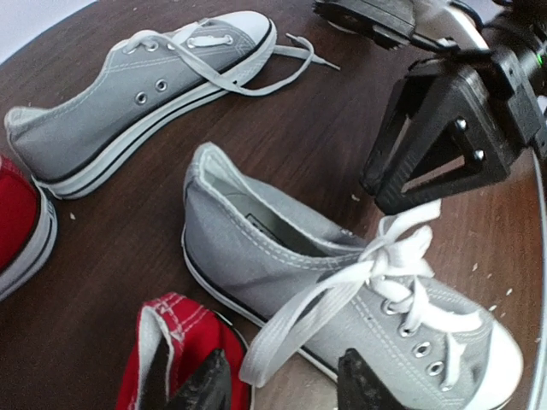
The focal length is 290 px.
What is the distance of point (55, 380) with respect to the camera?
117 millimetres

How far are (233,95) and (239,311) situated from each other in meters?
0.182

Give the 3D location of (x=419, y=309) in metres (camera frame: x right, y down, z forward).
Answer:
(0.062, 0.043, 0.114)

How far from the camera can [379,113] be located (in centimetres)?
26.5

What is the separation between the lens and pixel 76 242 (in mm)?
157

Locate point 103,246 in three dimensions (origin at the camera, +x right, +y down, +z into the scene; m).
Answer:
(-0.114, 0.021, 0.161)

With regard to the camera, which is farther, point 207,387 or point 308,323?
point 308,323

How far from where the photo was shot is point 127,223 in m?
0.171

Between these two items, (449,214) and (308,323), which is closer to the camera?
(308,323)

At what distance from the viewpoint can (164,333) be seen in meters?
0.084

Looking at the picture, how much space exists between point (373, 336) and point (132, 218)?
16.1 cm

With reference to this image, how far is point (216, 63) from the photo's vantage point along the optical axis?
0.654ft

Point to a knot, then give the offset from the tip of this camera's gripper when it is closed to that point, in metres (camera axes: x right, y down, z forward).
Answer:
(393, 256), offset (0.045, -0.035, 0.017)

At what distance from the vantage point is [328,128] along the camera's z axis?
24.0 centimetres

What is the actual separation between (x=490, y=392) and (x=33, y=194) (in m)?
0.304

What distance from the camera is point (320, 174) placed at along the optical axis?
216 millimetres

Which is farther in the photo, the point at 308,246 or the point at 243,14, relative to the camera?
the point at 243,14

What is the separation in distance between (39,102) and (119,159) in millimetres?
143
